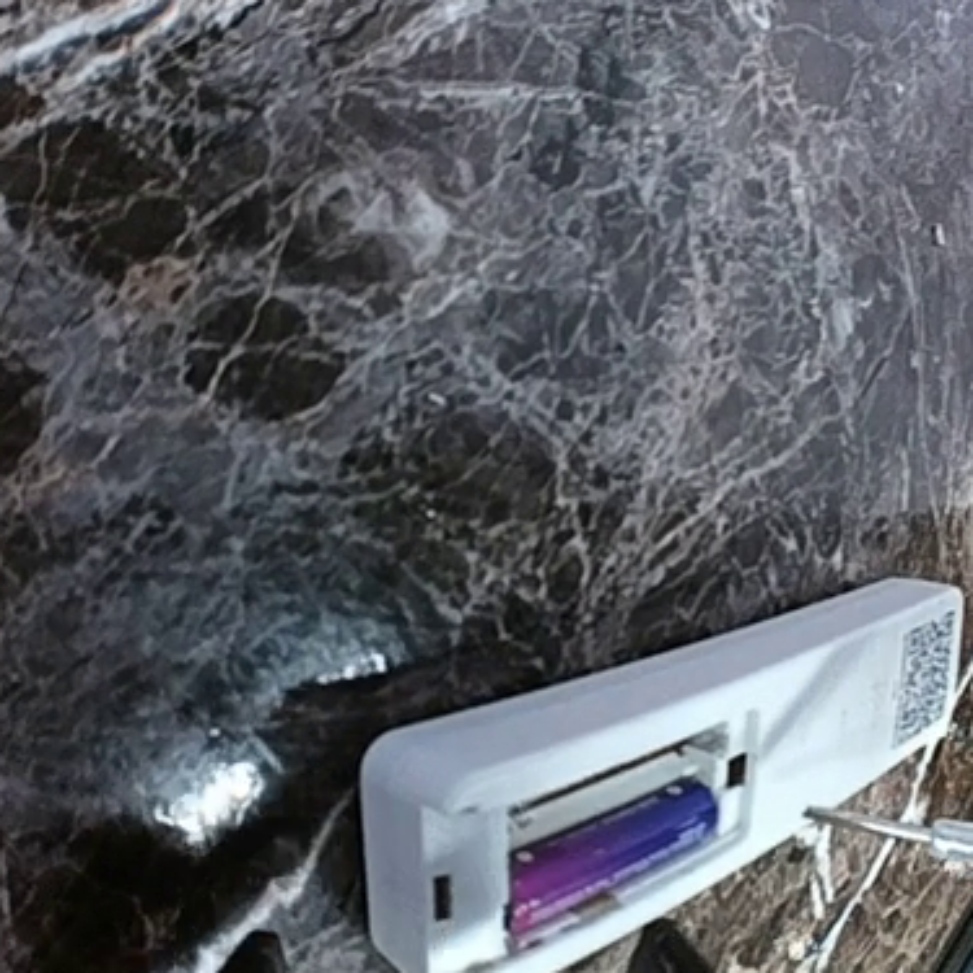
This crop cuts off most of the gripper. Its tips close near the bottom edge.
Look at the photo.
What is the remaining forward travel for the fingers to reach the QR code? Round it. Spell it out.
=> three inches
How far away from the fingertips is the purple battery? Round it. Spell it out.
=> one inch
How should I move, left or right, to get my gripper in line with the QR code?
=> right
